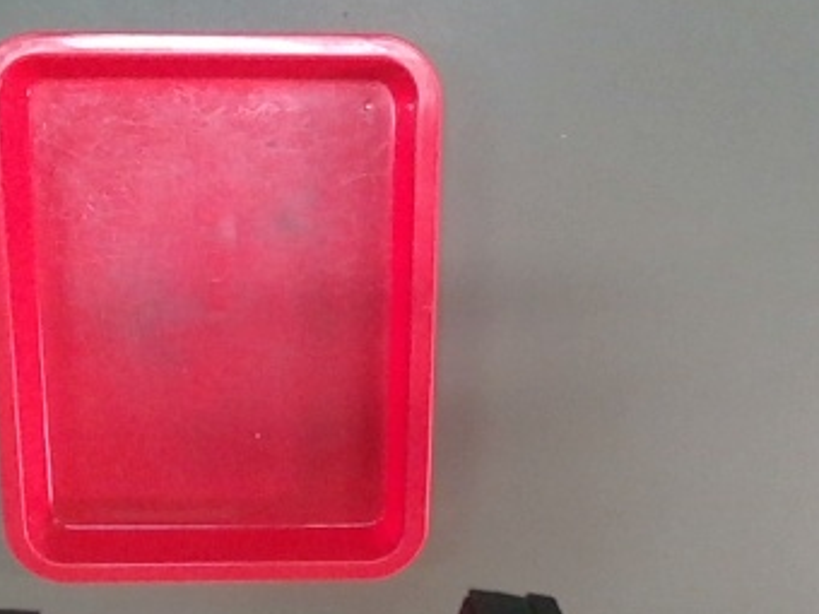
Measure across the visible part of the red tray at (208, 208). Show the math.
Real span ≈ 32.8 cm
Opposite edges: (208, 37), (208, 579)
Span in pixels = 579 - 37 = 542 px
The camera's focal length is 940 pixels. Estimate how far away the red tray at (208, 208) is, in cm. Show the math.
Depth = focal length · real span / span in pixels = 940 · 32.8 / 542 = 56.9 cm
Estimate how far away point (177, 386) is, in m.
0.590
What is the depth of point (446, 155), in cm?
56.5
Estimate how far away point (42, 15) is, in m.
0.541
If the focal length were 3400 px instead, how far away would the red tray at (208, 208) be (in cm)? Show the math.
Depth = focal length · real span / span in pixels = 3400 · 32.8 / 542 = 205.8 cm
